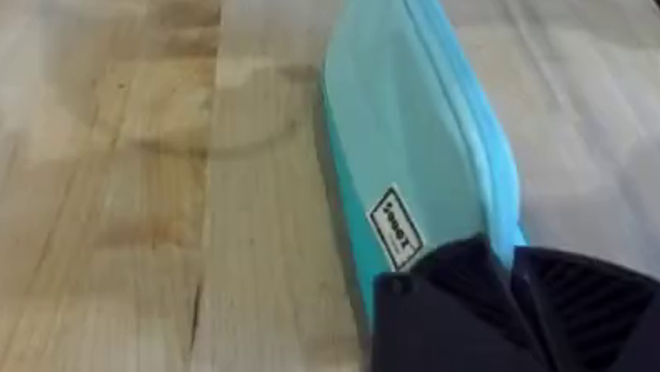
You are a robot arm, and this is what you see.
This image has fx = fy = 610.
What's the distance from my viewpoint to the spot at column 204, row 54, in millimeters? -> That's 383 millimeters.
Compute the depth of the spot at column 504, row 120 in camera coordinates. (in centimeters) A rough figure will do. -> It's roughly 38 centimeters from the lens.
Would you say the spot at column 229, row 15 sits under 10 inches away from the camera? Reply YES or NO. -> NO
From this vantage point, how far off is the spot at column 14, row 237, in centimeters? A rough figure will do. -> Roughly 27 centimeters from the viewpoint.
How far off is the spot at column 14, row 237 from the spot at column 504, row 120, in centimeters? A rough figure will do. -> Estimated: 28 centimeters.
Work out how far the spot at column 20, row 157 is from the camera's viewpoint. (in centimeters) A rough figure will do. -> Estimated at 30 centimeters.
